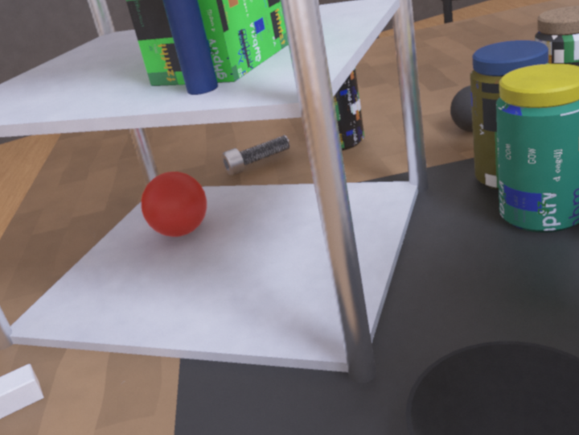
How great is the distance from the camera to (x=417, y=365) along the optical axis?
439 mm

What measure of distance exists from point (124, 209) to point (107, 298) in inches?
8.20

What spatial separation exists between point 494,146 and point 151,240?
357mm

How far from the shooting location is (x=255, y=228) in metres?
0.641

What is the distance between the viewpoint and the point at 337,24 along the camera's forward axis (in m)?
0.515

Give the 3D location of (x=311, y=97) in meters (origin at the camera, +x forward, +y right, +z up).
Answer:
(0.339, 0.012, 0.065)

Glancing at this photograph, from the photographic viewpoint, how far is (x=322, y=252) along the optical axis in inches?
22.69

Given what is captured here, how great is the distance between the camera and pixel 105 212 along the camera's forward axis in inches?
30.19

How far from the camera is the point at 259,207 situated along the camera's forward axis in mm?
681

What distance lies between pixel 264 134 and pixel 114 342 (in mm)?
463

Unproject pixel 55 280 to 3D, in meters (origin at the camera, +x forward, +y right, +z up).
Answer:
(0.640, -0.237, -0.064)

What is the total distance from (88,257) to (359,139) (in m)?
0.357

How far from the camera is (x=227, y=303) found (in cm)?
53.3

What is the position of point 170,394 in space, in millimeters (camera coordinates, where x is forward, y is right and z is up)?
(460, -87, -129)

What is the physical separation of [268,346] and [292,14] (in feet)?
0.826

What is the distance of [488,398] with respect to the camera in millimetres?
392

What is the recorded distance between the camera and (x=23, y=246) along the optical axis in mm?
726

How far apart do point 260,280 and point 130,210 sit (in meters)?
0.270
